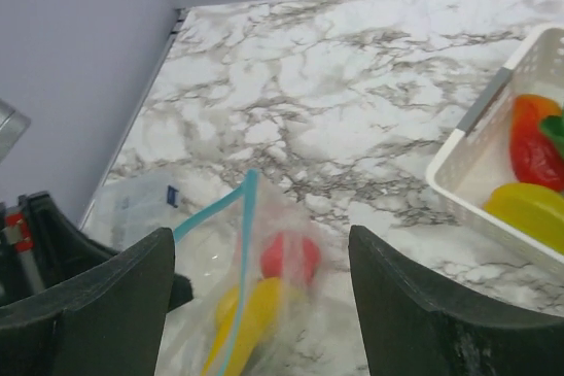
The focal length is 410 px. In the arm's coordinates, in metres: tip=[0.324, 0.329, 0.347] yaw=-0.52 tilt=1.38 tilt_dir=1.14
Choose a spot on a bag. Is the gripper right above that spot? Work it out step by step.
Bag: pixel (251, 304)
Spot straight below the gripper: (396, 339)
Error right in the image ≈ -0.128 m
Error up in the image ≈ 0.032 m
Image right, in the arm's axes = (cos(yaw), sin(yaw)) = (cos(-0.52), sin(-0.52)) = (0.868, -0.497)
Image up, in the arm's axes = (-sin(yaw), cos(yaw)) = (0.497, 0.868)
Move = error right × image right + error up × image up = -0.128 × (0.868, -0.497) + 0.032 × (0.497, 0.868) = (-0.095, 0.091) m
Goal = tip + move = (0.324, 0.329) + (-0.095, 0.091) = (0.229, 0.420) m
Length of the move = √((-0.095)² + 0.091²) = 0.132 m
Lined up (within 0.02 m)? 0.132 ≥ 0.02, so no
